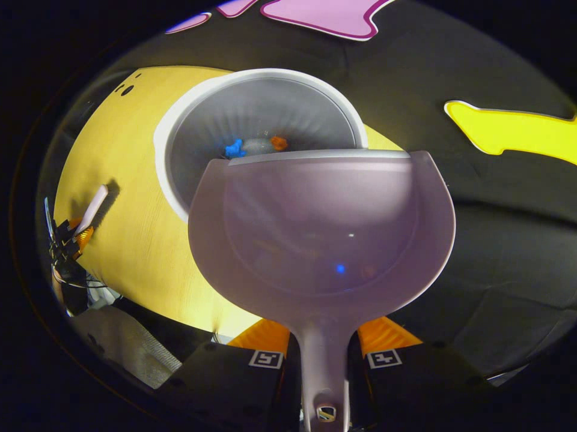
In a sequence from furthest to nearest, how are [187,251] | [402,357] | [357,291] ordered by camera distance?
[187,251]
[357,291]
[402,357]

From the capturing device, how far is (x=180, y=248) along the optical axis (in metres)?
0.377

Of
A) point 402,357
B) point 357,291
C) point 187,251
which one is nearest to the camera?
point 402,357

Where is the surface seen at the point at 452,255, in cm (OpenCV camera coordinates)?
(51.8, 14.6, 43.8)

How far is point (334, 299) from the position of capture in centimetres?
12.9

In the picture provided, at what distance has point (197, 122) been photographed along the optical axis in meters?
0.190

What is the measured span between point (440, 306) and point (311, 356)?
25.86 inches

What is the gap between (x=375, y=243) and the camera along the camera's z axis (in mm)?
146

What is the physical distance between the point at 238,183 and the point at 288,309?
0.435 feet

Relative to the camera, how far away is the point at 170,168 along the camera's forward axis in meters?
0.167

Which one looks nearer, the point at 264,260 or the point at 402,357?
the point at 402,357

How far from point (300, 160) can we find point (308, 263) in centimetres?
10.1

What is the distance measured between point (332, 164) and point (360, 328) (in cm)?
14.4

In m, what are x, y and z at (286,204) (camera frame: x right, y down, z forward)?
(-0.001, -0.011, 0.169)

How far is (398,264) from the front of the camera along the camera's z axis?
5.18 inches

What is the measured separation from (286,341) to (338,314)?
0.041m

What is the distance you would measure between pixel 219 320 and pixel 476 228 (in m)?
0.794

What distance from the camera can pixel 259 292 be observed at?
131mm

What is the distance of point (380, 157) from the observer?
0.150 metres

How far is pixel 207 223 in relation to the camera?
0.153 m

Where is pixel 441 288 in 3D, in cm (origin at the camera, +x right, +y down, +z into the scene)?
(49.2, 27.8, 44.1)

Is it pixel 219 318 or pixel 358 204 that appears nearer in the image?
pixel 358 204
